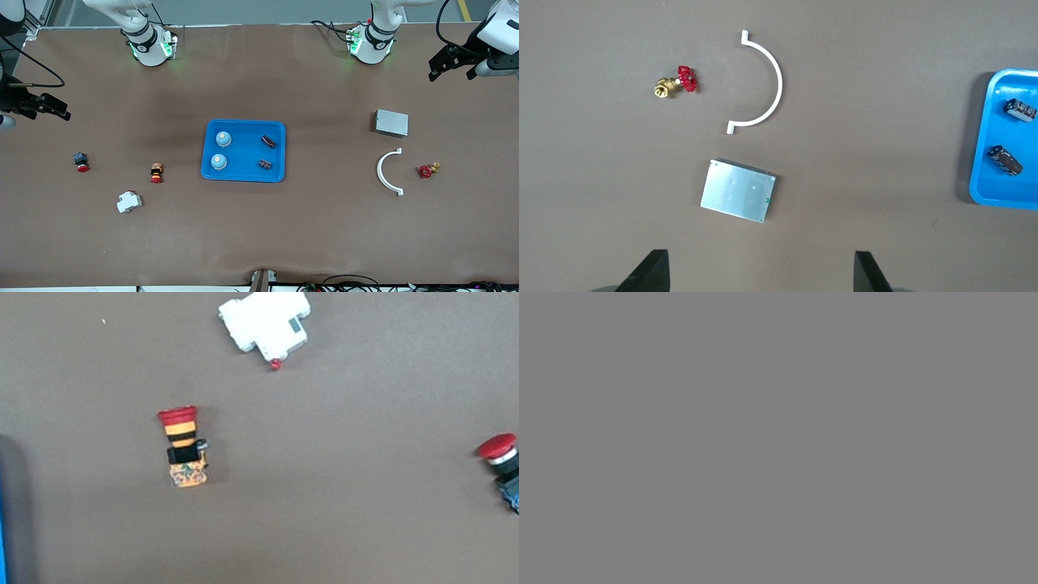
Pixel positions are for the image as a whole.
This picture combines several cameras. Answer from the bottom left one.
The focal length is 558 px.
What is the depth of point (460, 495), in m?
0.572
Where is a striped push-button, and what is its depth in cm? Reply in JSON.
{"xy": [184, 448], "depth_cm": 54.2}
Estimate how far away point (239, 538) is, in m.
0.582
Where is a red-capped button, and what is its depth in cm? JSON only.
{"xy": [510, 471], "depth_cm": 54.4}
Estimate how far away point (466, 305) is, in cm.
54.4
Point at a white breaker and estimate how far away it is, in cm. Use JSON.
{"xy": [266, 315], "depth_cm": 51.4}
